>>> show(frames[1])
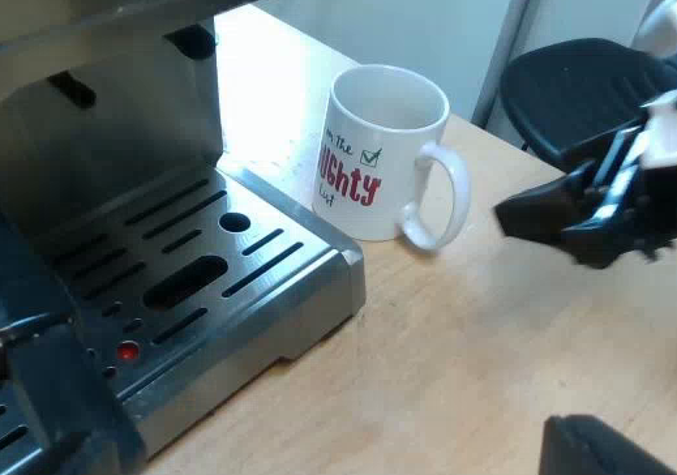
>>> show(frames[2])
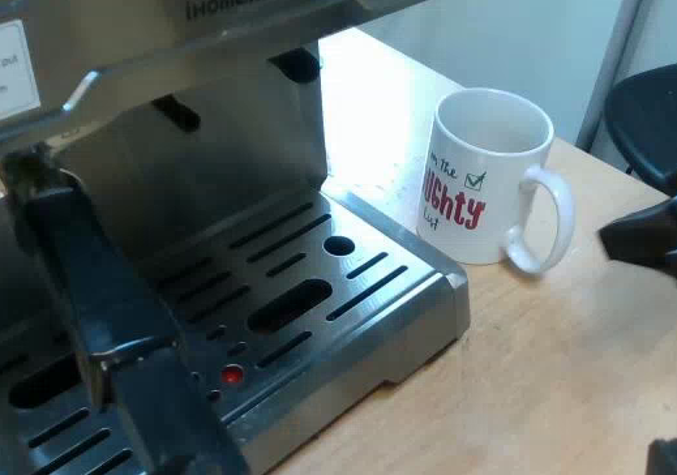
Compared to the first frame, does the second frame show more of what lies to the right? no
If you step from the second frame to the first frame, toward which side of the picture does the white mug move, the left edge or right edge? left edge
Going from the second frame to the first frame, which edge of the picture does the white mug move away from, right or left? right
